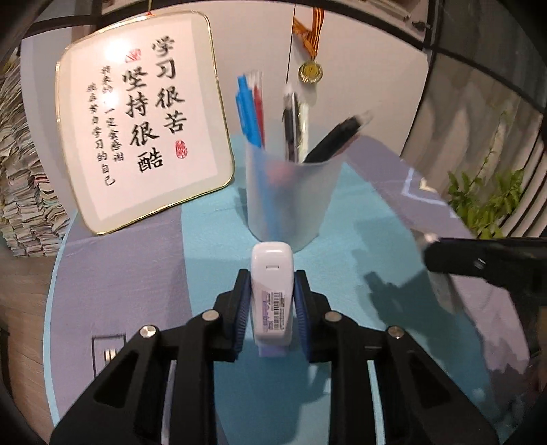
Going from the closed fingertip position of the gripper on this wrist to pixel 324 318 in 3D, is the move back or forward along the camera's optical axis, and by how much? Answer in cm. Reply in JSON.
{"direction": "back", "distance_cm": 5.4}

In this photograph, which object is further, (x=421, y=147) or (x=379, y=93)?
(x=421, y=147)

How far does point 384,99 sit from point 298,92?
1.028ft

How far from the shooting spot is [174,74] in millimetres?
166

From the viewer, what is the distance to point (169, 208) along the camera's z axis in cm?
21.6

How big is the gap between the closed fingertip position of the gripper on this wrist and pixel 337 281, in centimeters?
7.3

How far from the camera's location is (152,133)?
0.585ft

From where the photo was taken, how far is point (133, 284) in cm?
15.0

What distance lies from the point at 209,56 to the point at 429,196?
0.387 m

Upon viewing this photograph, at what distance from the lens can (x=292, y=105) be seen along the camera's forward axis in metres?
0.154

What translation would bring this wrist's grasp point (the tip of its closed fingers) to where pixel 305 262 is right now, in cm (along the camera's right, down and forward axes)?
(2.8, 0.0, 5.7)

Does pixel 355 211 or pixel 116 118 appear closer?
pixel 116 118

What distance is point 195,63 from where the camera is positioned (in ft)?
0.567

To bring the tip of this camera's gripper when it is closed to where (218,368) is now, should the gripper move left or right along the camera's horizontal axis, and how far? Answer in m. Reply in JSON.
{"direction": "left", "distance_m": 0.039}

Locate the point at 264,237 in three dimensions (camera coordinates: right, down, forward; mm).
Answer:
(-9, 12, 187)

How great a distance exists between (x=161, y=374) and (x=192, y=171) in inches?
8.08

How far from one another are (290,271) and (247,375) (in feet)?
0.274

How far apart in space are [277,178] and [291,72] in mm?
483

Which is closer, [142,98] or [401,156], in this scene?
[142,98]

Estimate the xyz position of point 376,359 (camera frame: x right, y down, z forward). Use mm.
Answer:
(40, 54, 63)

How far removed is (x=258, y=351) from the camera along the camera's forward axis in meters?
0.130

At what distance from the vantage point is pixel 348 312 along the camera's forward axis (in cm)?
15.5

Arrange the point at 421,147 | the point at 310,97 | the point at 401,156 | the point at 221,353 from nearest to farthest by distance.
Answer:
the point at 221,353 < the point at 310,97 < the point at 421,147 < the point at 401,156

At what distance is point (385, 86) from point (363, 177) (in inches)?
19.45

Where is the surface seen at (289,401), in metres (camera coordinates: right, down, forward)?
(0.010, 0.121, 0.105)

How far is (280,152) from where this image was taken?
0.166 metres

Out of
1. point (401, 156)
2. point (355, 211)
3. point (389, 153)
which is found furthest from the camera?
point (401, 156)
